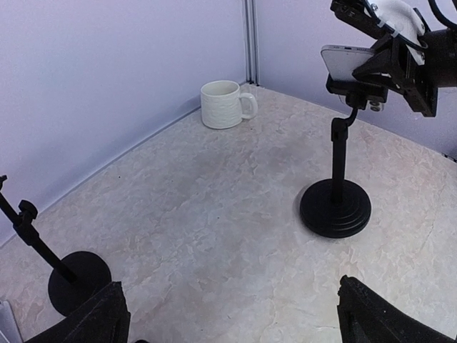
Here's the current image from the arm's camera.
silver phone pixel: x=347, y=61
